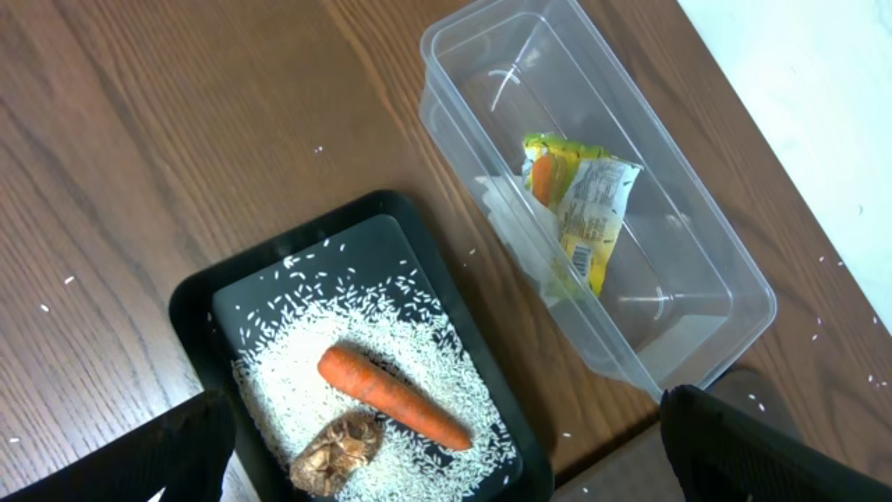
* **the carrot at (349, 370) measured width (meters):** 0.024
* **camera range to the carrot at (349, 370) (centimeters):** 33.2
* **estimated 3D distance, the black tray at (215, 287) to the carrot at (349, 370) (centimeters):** 11.9
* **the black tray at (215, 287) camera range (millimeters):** 340
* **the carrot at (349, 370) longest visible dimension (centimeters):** 13.2
